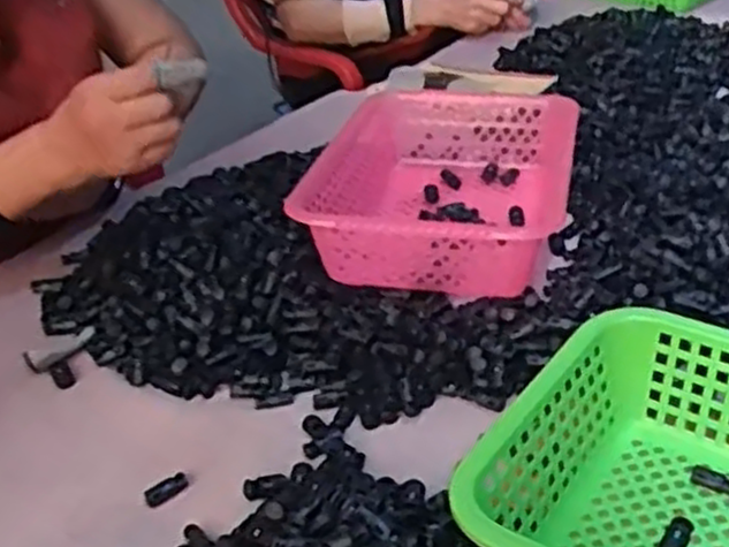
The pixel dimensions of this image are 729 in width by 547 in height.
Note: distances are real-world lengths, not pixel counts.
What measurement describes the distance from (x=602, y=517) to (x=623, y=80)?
74.4cm

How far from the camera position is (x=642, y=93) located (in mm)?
1095

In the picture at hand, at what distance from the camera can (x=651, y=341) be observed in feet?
1.846

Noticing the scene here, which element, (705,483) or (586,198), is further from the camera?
(586,198)

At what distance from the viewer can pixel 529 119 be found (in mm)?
915

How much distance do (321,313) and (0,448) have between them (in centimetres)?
23.7

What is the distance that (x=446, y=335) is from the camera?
2.147ft

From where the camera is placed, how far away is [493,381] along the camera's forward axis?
627 mm

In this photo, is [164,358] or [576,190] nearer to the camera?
[164,358]

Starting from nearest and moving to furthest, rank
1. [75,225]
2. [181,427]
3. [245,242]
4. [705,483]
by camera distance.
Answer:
[705,483] < [181,427] < [245,242] < [75,225]

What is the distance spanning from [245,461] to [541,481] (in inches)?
7.66

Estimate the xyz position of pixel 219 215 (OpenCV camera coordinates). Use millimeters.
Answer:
(-127, -51, 801)

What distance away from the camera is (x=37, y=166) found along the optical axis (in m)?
0.731

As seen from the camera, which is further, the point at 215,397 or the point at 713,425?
the point at 215,397

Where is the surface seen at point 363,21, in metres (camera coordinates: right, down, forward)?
(-0.001, -0.396, 1.414)

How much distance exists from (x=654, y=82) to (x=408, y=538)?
32.30 inches

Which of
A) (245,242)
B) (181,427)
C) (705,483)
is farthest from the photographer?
(245,242)

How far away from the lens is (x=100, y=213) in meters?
0.865

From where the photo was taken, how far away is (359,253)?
27.79 inches

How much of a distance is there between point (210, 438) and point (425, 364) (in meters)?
0.157

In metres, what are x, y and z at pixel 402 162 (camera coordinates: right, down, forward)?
(0.039, -0.113, 0.921)

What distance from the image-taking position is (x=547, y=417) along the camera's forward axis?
51.2 centimetres

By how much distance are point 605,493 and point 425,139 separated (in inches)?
19.42
